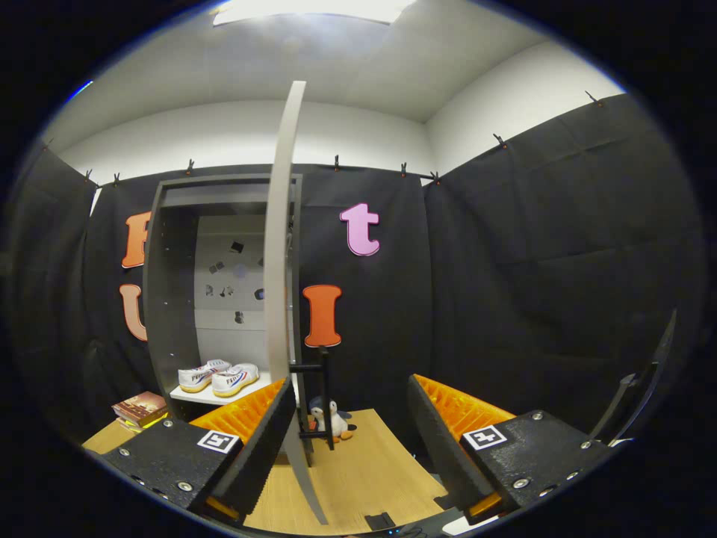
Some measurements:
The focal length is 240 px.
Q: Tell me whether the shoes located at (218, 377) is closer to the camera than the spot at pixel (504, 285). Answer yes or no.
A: Yes.
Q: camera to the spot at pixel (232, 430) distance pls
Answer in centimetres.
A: ~7.5 centimeters.
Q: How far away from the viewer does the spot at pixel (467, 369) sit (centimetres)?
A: ~81.0 centimeters.
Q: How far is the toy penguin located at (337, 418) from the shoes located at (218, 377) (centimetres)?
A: ~39.1 centimeters.
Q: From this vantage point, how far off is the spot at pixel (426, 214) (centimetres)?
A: ~104.1 centimeters.
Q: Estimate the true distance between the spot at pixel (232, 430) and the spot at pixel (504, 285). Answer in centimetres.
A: ~86.4 centimeters.
